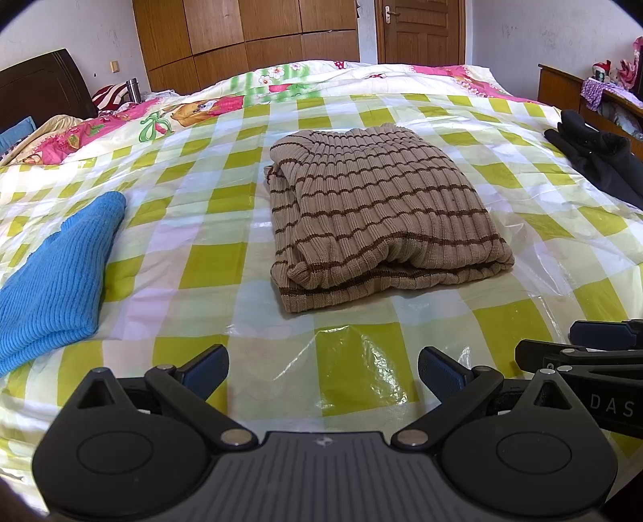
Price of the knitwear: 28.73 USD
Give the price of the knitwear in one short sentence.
The knitwear costs 28.73 USD.
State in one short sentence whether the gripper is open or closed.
The gripper is open, with its jaws spread apart.
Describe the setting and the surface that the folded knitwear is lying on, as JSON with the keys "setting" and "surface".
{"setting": "bedroom", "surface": "bed covered with a green and white checked plastic sheet"}
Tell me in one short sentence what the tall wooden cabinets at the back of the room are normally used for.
They are normally used for storing clothes and other household things.
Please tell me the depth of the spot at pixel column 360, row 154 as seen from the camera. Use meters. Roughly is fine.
0.29 m
